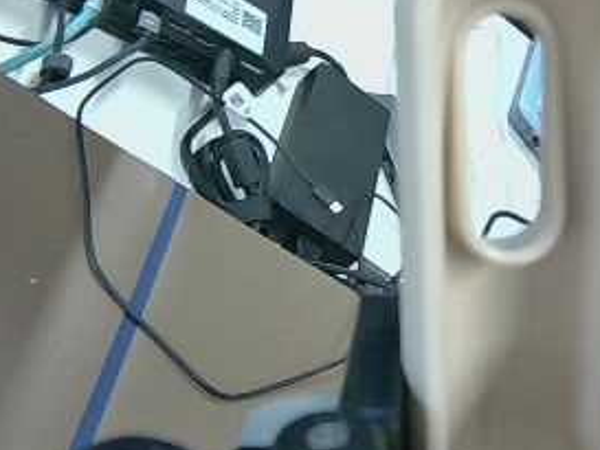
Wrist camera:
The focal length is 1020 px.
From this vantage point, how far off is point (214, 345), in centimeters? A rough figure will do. About 63 centimeters
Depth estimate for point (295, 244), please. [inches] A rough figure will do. About 31 inches
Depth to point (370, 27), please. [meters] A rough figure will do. About 1.00 meters
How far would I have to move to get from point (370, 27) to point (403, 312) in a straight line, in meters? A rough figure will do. About 0.89 meters
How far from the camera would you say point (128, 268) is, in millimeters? About 622 millimeters
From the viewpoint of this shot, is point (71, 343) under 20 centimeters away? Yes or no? No
